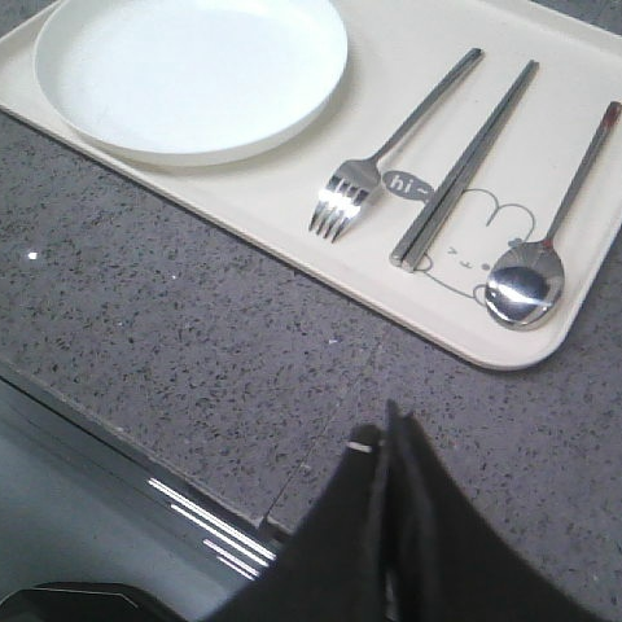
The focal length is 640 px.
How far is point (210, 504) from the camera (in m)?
0.277
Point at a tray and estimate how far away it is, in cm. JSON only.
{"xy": [406, 42], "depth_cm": 42.6}
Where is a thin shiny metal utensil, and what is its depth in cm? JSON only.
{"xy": [410, 252], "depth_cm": 33.4}
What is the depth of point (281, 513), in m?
0.267
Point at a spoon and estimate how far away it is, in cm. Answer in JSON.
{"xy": [525, 284], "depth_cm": 32.0}
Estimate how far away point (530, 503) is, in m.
0.274
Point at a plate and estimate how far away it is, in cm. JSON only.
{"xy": [179, 83], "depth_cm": 39.0}
